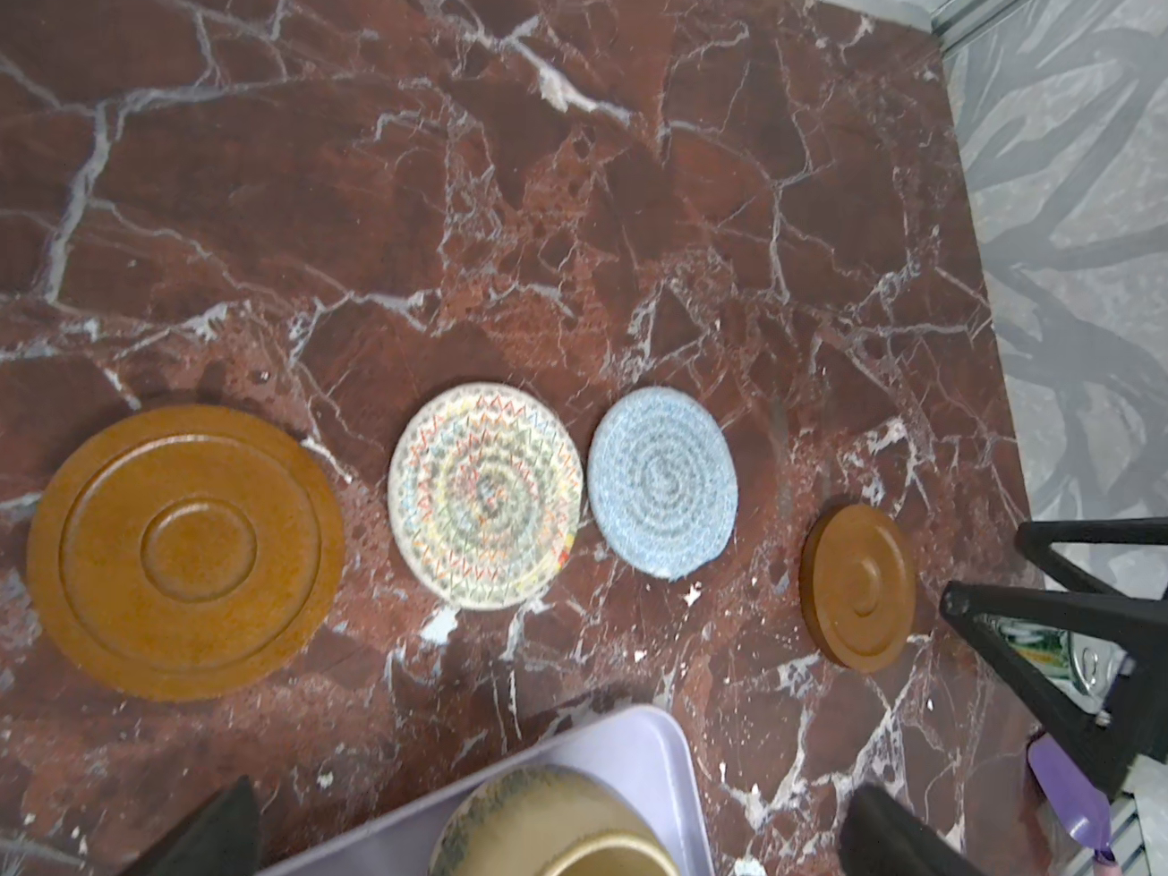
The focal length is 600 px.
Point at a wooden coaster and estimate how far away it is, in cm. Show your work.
Position in the image: (184, 545)
Endpoints: (119, 422), (249, 681)
Apparent span = sqrt((249 - 119)^2 + (681 - 422)^2) = 290 px
Actual span ≈ 10.8 cm
Depth = focal length * actual span / apparent span = 600 * 10.8 / 290 = 22.3 cm
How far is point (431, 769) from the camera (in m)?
0.28
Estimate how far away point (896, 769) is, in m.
0.43
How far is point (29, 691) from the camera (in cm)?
22.0
